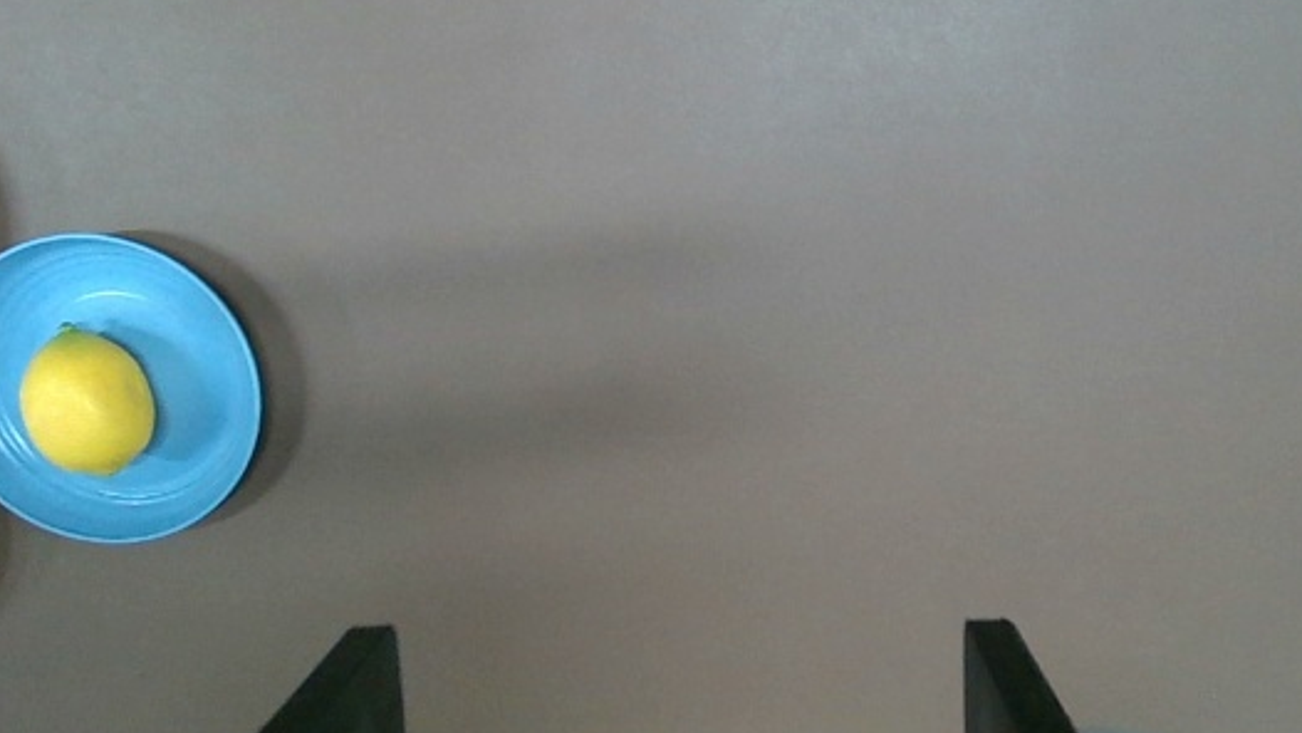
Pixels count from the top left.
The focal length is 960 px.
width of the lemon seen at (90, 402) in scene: 80 millimeters
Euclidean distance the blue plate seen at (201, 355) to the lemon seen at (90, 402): 65 millimeters
